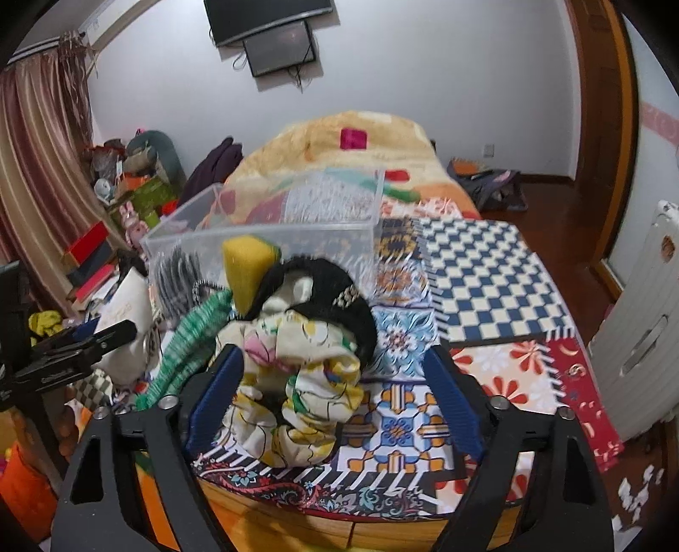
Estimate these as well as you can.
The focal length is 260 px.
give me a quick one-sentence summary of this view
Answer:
A gripper is held over a table with a patterned cloth, a clear plastic bin and a pile of fabric items, with a bedroom behind it.
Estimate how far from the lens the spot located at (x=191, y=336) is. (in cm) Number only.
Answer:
14.5
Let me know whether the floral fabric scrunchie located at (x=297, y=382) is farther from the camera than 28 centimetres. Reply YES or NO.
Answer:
NO
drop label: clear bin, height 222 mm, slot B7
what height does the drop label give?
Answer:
222 mm
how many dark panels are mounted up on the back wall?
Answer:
two
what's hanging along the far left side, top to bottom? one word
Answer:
curtain
